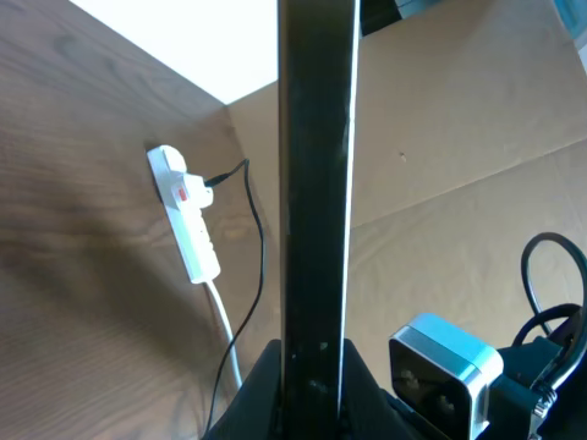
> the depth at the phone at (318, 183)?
It's 0.062 m away.
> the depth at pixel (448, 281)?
It's 0.884 m away.
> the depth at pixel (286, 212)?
It's 0.064 m away.
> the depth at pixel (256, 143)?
It's 0.996 m away.
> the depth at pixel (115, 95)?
It's 0.562 m away.
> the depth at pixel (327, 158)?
It's 0.061 m away.
